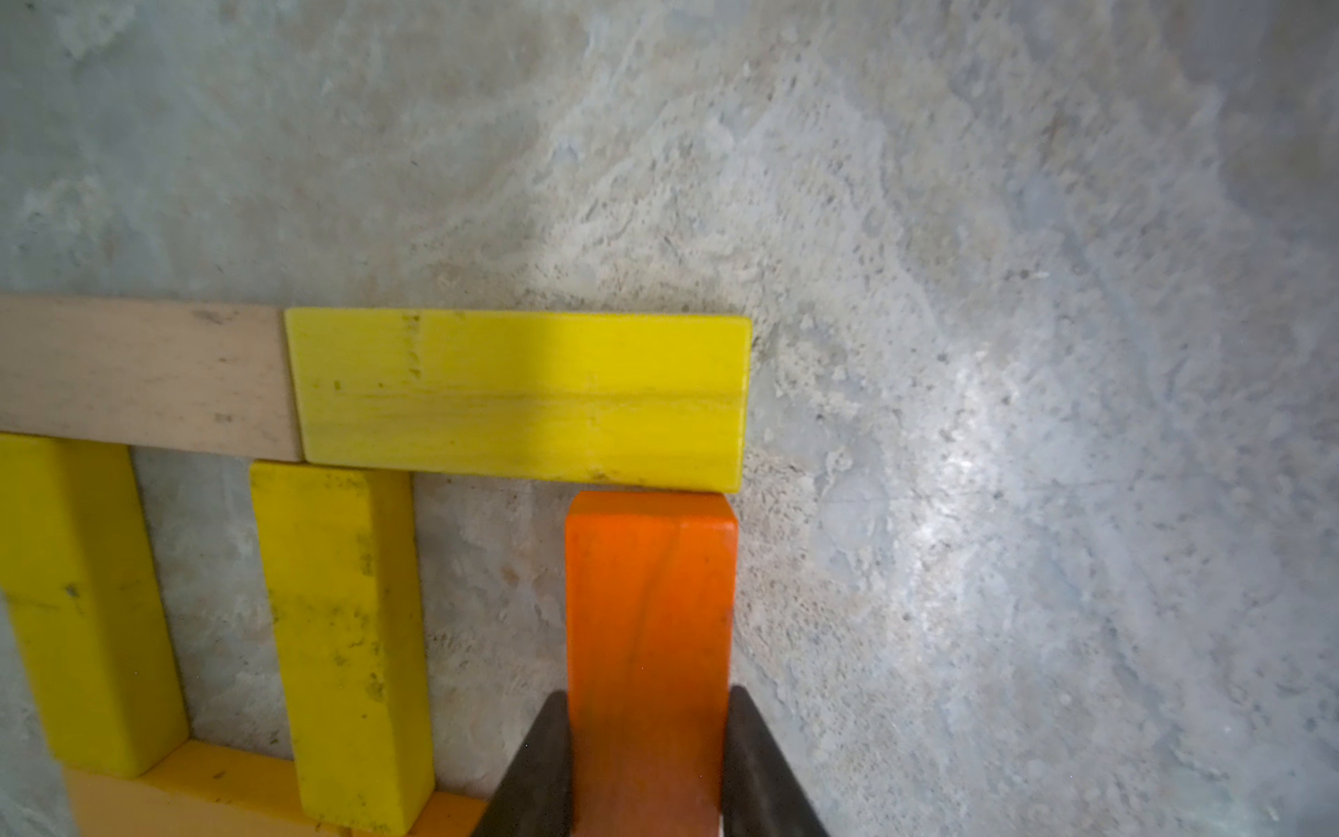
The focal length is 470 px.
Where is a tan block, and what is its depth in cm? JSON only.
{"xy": [140, 374], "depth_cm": 9.9}
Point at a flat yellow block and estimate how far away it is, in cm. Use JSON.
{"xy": [521, 394], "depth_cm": 8.7}
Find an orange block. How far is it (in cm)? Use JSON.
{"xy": [648, 602], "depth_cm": 7.9}
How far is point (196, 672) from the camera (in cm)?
13.0
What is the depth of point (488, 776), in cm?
12.3
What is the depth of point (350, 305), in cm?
9.7
